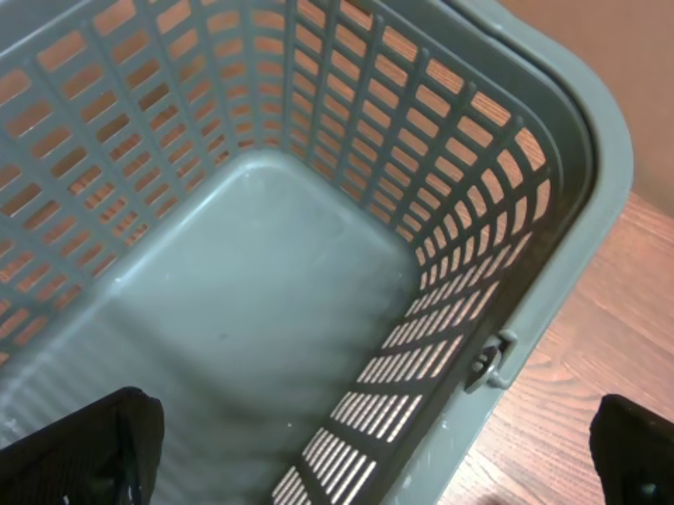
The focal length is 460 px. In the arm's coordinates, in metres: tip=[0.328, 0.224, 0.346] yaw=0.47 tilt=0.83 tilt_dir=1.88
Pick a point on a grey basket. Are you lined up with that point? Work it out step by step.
Grey basket: pixel (273, 197)
Going straight down, the gripper lands at: (303, 422)
Error right in the image ~ -0.045 m
Error up in the image ~ 0.217 m
Image right, in the arm's axes = (cos(yaw), sin(yaw)) = (cos(0.47), sin(0.47)) = (0.892, 0.453)
Image up, in the arm's axes = (-sin(yaw), cos(yaw)) = (-0.453, 0.892)
Move = error right * image right + error up * image up = -0.045 * (0.892, 0.453) + 0.217 * (-0.453, 0.892) = (-0.138, 0.173) m
Target = tip + move = (0.328, 0.224) + (-0.138, 0.173) = (0.190, 0.397) m
Distance to move = sqrt((-0.138)**2 + 0.173**2) = 0.221 m
Lined up (within 0.02 m)? 0.221 >= 0.02, so no
